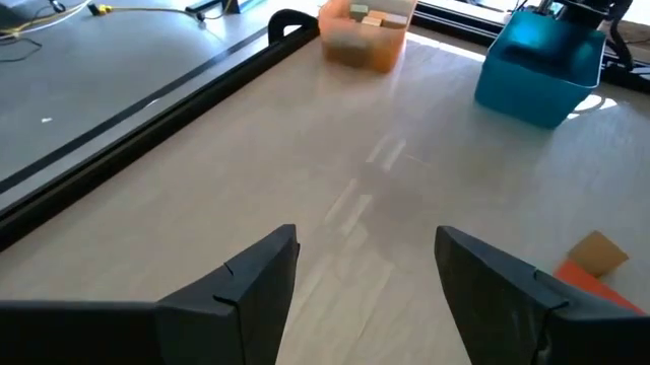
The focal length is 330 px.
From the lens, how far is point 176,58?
2150 mm

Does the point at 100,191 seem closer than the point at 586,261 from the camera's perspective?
No

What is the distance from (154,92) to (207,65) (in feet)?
1.32

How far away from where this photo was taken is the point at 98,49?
2.17 meters

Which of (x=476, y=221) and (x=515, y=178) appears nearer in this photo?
(x=476, y=221)

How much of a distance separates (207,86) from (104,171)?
160 millimetres

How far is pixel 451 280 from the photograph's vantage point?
9.3 cm

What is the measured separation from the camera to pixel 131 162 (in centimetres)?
34.5

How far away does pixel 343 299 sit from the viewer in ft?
0.85

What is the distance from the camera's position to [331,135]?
0.39 metres

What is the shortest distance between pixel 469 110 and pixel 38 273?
1.600ft

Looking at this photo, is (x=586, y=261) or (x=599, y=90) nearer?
(x=586, y=261)

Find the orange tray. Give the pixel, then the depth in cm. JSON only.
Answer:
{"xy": [366, 35], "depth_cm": 45.0}

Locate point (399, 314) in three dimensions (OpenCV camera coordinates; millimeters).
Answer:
(56, 100, 255)

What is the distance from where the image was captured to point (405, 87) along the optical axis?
0.46 m

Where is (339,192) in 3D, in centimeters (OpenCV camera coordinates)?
(1.2, 0.6, 33.3)

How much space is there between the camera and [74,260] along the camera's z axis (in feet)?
0.89

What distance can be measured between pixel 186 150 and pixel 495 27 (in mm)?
538
